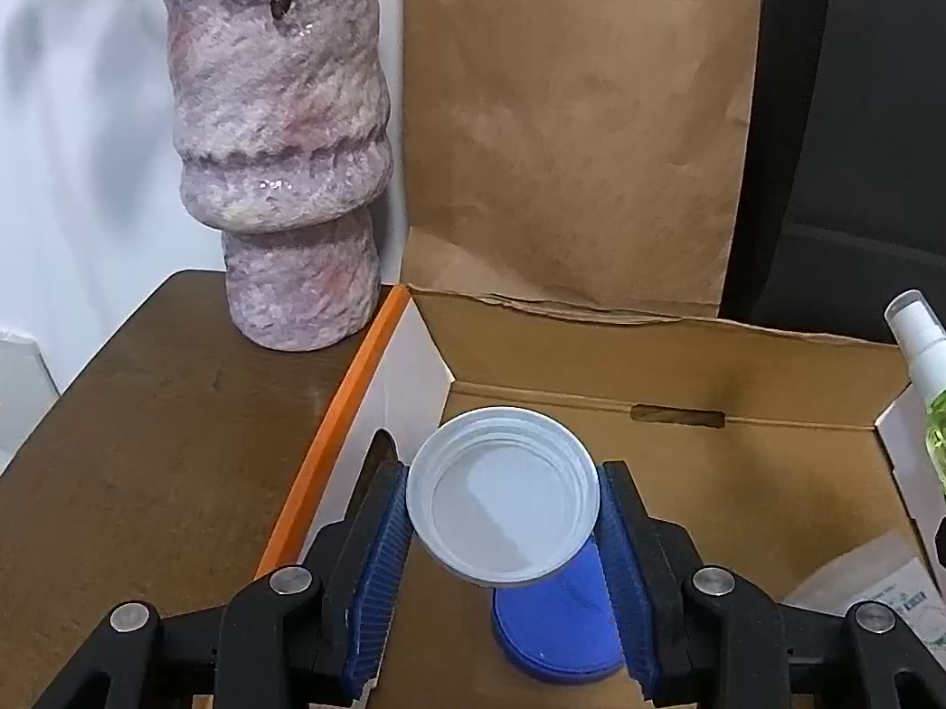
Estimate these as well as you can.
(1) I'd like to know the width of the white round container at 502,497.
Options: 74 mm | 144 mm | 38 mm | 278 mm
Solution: 38 mm
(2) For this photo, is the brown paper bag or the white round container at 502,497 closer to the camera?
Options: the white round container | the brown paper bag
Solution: the white round container
